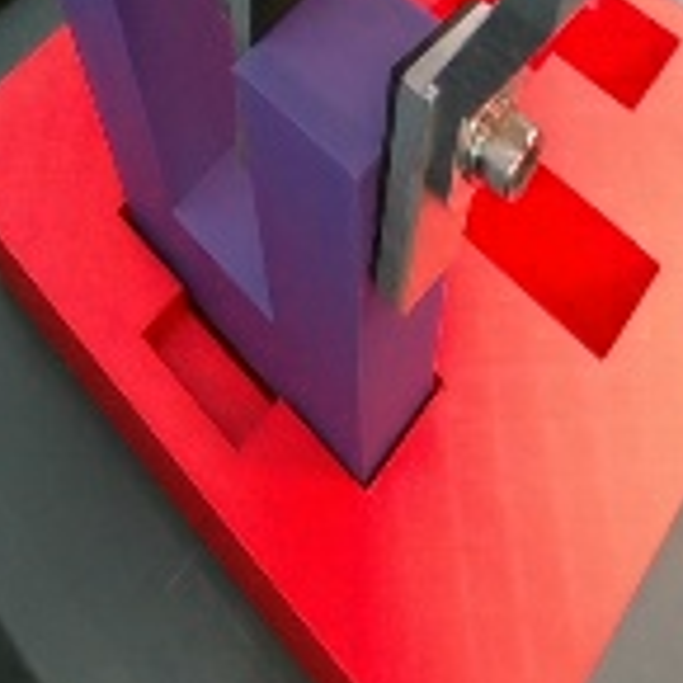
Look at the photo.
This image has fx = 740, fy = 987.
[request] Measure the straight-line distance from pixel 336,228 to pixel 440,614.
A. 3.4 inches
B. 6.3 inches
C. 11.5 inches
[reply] A. 3.4 inches
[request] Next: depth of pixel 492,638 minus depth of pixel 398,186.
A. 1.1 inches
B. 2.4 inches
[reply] B. 2.4 inches
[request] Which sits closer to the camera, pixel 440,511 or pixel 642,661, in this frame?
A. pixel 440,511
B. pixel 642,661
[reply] A. pixel 440,511
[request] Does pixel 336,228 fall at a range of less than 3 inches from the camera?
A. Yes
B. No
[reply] B. No
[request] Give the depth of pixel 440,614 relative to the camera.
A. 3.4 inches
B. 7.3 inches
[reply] B. 7.3 inches
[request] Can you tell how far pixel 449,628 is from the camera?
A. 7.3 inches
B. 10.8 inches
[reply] A. 7.3 inches
